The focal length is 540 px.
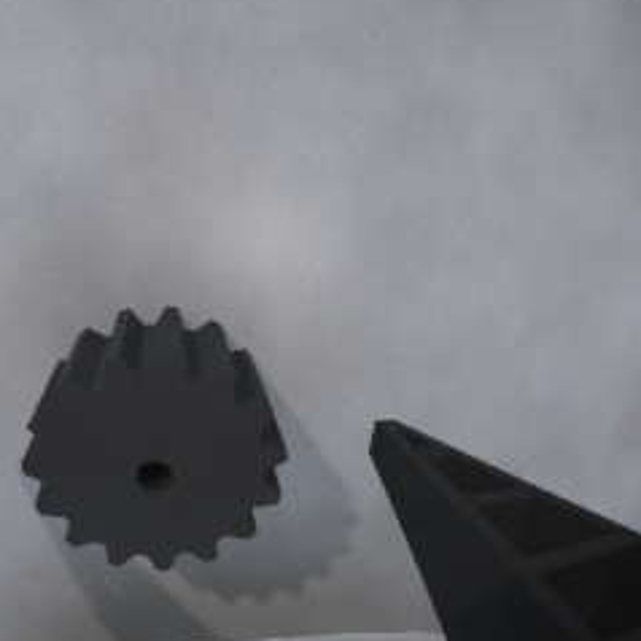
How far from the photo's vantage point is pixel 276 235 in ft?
0.311

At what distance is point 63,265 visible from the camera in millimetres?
86

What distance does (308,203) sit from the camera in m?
0.094

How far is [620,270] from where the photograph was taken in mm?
121

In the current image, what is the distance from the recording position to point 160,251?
0.090m

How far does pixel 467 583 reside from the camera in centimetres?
6.2

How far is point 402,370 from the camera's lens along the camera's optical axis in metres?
0.111

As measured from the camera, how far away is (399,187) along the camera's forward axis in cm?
9.8

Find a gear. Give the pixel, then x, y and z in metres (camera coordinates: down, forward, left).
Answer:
(162, 429), at (0.016, 0.076, 0.023)
